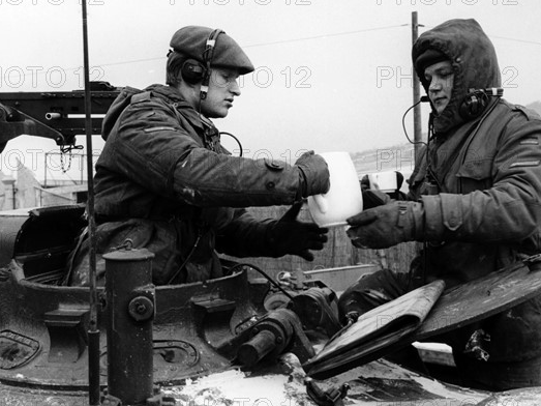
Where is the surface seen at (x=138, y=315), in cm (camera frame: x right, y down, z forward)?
(-40, 34, 243)

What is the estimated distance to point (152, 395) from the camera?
253 cm

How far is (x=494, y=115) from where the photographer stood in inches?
148

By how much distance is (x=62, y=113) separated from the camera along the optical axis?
34.3 ft

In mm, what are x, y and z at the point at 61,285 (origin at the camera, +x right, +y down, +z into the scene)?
(-1062, 418, 4132)

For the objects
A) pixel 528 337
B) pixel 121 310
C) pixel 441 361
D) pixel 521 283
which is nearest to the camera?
pixel 121 310

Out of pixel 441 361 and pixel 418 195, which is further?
pixel 441 361

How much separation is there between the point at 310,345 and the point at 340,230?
9400mm

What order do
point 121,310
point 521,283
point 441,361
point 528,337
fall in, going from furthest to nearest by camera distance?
point 441,361, point 528,337, point 521,283, point 121,310

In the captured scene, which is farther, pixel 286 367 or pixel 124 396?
pixel 286 367

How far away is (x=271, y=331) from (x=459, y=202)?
0.93 m

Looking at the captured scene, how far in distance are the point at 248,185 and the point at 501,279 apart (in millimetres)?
1077

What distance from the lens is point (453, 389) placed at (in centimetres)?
346

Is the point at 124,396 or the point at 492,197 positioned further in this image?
the point at 492,197

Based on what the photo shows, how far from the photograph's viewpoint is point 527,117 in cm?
364

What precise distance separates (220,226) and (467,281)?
1419mm

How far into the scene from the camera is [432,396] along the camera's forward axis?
3.33 m

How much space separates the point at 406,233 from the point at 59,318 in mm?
1478

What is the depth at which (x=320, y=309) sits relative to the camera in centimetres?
367

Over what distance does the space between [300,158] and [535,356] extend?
141 cm

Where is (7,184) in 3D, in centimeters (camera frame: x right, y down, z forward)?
(-655, -45, 2031)

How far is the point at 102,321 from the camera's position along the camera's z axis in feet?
11.4

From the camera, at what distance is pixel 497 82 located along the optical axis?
3.89 metres
